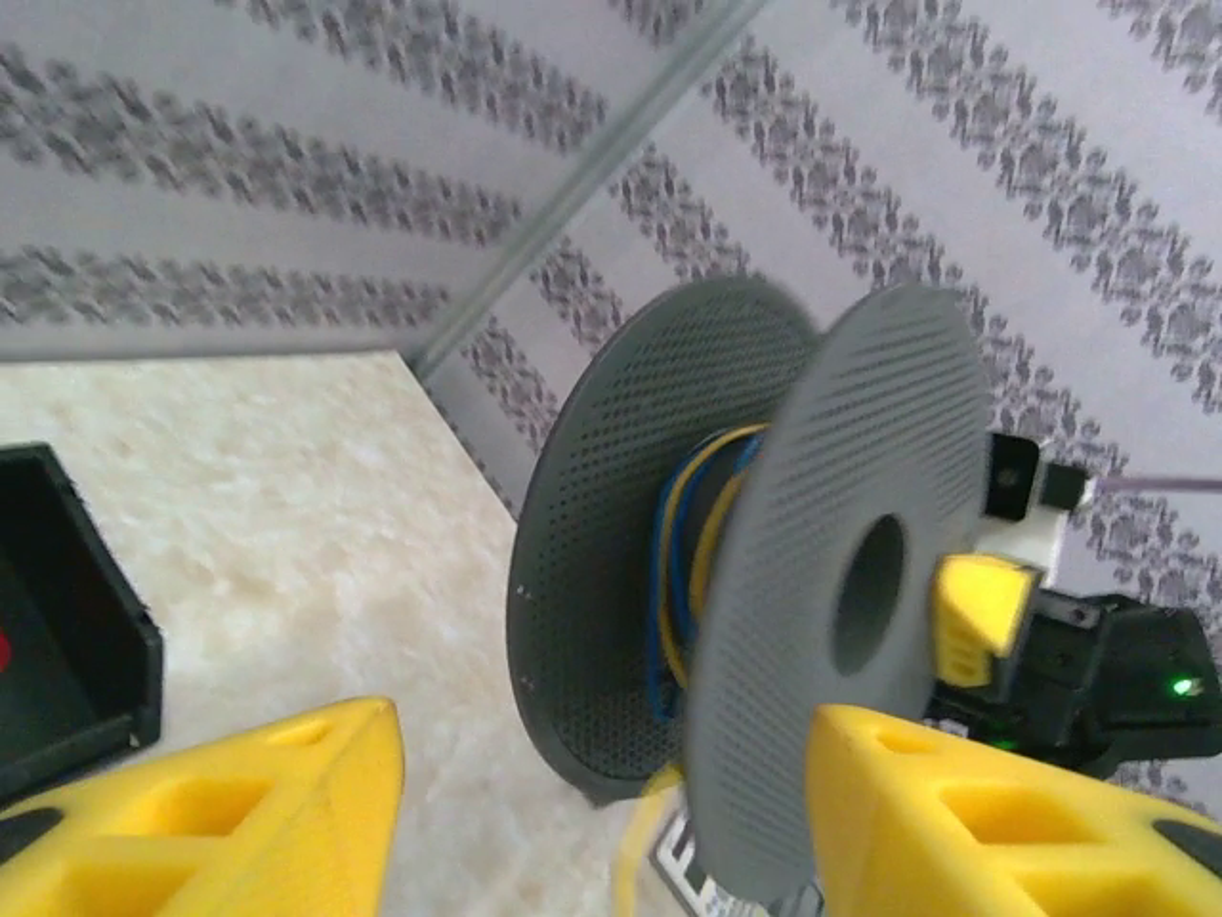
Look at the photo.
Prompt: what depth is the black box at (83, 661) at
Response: 43.4 cm

